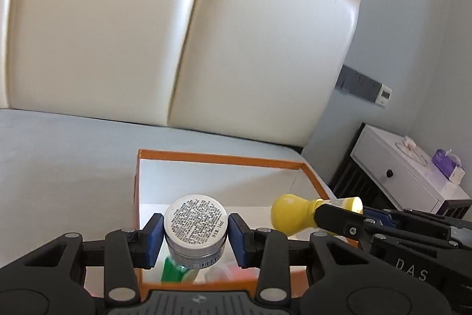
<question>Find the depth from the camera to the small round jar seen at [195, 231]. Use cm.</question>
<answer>13.2cm</answer>
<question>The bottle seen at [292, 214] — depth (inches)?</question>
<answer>7.8in</answer>
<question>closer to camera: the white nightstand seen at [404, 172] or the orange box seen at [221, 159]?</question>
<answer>the orange box</answer>
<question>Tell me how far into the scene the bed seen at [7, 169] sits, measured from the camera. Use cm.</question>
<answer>39.8cm</answer>
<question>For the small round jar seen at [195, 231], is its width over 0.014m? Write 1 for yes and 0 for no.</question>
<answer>1</answer>
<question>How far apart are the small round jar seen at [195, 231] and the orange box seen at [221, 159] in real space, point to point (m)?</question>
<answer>0.264m</answer>
